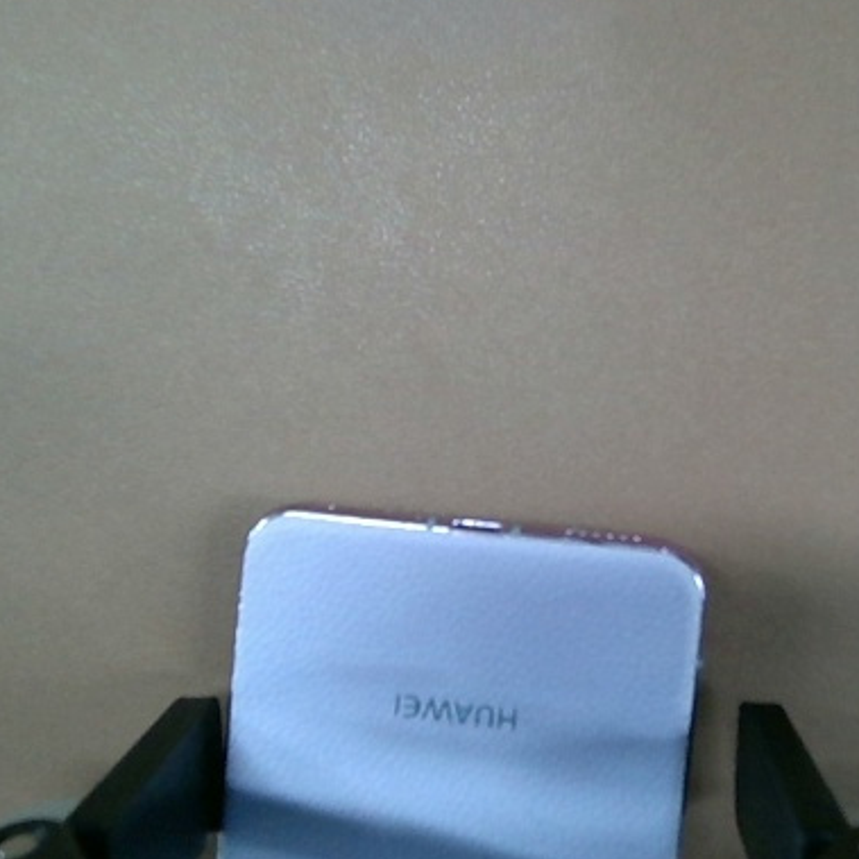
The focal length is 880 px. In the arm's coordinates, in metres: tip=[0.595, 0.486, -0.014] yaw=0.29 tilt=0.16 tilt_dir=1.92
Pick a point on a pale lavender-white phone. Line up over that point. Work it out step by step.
Pale lavender-white phone: at (465, 690)
Going straight down, the gripper lands at: (486, 724)
Error right in the image: about -0.003 m
Error up in the image: about 0.012 m
Image right, in the arm's axes = (cos(yaw), sin(yaw)) = (cos(0.29), sin(0.29)) = (0.958, 0.286)
Image up, in the arm's axes = (-sin(yaw), cos(yaw)) = (-0.286, 0.958)
Move = error right * image right + error up * image up = -0.003 * (0.958, 0.286) + 0.012 * (-0.286, 0.958) = (-0.006, 0.011) m
New position = tip + move = (0.595, 0.486) + (-0.006, 0.011) = (0.589, 0.497) m
Distance to move = sqrt((-0.006)^2 + 0.011^2) = 0.013 m
Lined up before moving (within 0.02 m)? 0.013 < 0.02, so yes
